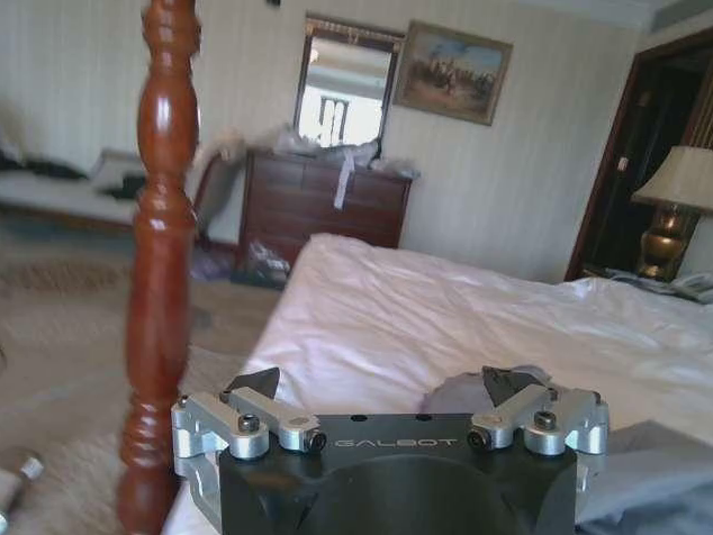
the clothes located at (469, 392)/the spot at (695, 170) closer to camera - the clothes located at (469, 392)
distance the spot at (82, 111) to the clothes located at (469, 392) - 3.87 metres
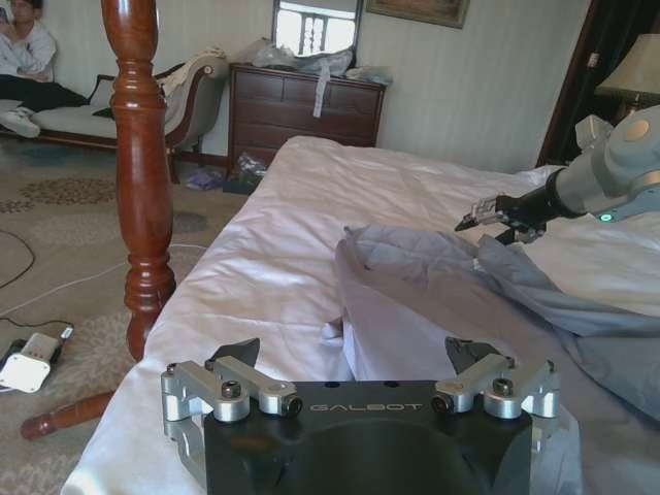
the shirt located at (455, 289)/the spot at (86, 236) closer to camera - the shirt located at (455, 289)
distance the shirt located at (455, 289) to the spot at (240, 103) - 2.87 metres
